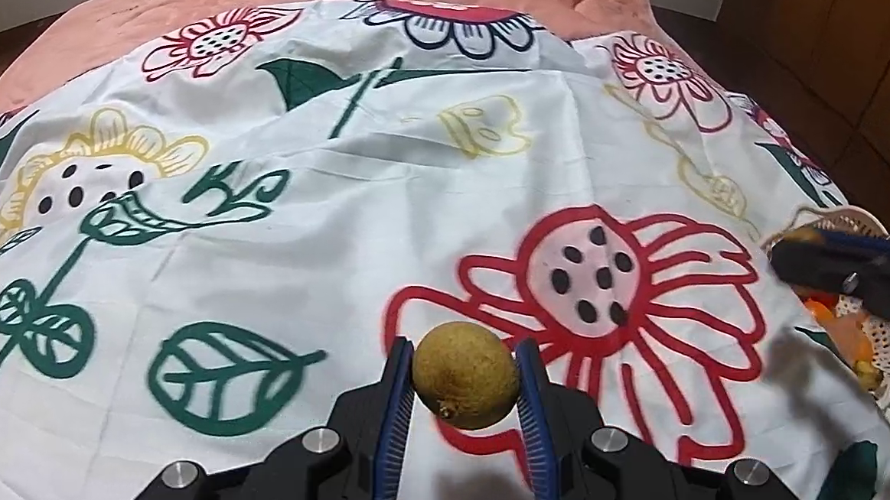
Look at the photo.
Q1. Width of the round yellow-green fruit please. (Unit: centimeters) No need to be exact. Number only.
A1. 3

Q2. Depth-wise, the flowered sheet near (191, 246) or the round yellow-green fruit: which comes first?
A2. round yellow-green fruit

